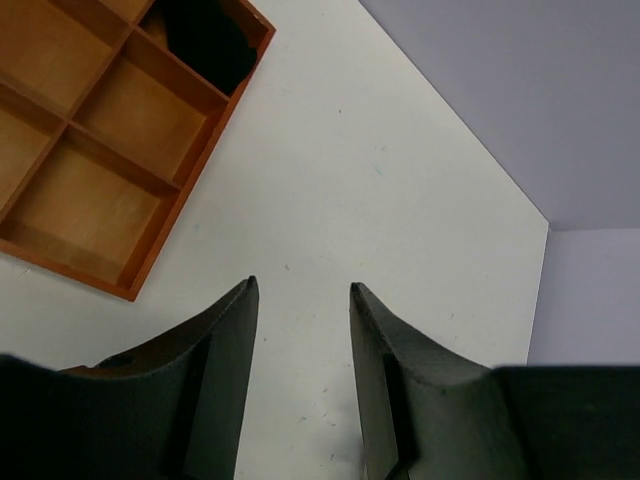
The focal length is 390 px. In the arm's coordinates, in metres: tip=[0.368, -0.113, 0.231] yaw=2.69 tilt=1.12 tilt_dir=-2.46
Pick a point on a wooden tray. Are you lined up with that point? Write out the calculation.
Wooden tray: pixel (112, 127)
Going straight down, the gripper lands at: (149, 278)
Error right in the picture ≈ -0.022 m
Error up in the picture ≈ 0.116 m
Picture right, in the arm's axes = (cos(yaw), sin(yaw)) = (cos(2.69), sin(2.69)) = (-0.900, 0.436)
Picture up, in the arm's axes = (-sin(yaw), cos(yaw)) = (-0.436, -0.900)
Move = error right × picture right + error up × picture up = -0.022 × (-0.900, 0.436) + 0.116 × (-0.436, -0.900) = (-0.031, -0.114) m
New position = tip + move = (0.368, -0.113) + (-0.031, -0.114) = (0.337, -0.227) m
Length of the move = √((-0.031)² + (-0.114)²) = 0.118 m
Lined up (within 0.02 m)? 0.118 ≥ 0.02, so no
